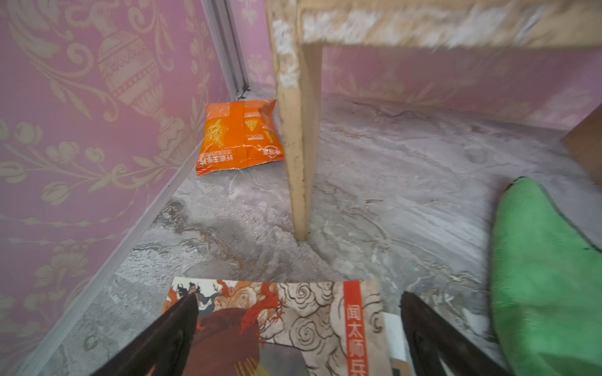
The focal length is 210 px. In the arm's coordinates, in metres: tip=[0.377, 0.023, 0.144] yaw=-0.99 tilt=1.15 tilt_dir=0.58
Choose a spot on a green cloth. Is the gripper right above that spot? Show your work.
Green cloth: at (547, 277)
Spot straight below the gripper: (300, 326)
Gap right in the image ≈ 0.246 m
Gap up in the image ≈ 0.042 m
Image right, in the arm's axes = (cos(yaw), sin(yaw)) = (cos(-0.99), sin(-0.99)) = (0.549, -0.836)
Image up, in the arm's axes = (-sin(yaw), cos(yaw)) = (0.836, 0.549)
Move = gap right × image right + gap up × image up = 0.246 × (0.549, -0.836) + 0.042 × (0.836, 0.549) = (0.170, -0.183) m
Target = tip + move = (0.377, 0.023) + (0.170, -0.183) = (0.547, -0.160) m
Distance to move = √(0.170² + (-0.183)²) = 0.250 m
Lined up (within 0.02 m)? 0.250 ≥ 0.02, so no
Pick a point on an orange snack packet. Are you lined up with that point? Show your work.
Orange snack packet: at (237, 136)
Spot straight below the gripper: (300, 326)
Gap right in the image ≈ -0.089 m
Gap up in the image ≈ 0.222 m
Image right, in the arm's axes = (cos(yaw), sin(yaw)) = (cos(-0.99), sin(-0.99)) = (0.549, -0.836)
Image up, in the arm's axes = (-sin(yaw), cos(yaw)) = (0.836, 0.549)
Move = gap right × image right + gap up × image up = -0.089 × (0.549, -0.836) + 0.222 × (0.836, 0.549) = (0.137, 0.196) m
Target = tip + move = (0.377, 0.023) + (0.137, 0.196) = (0.514, 0.219) m
Distance to move = √(0.137² + 0.196²) = 0.239 m
Lined up (within 0.02 m)? 0.239 ≥ 0.02, so no
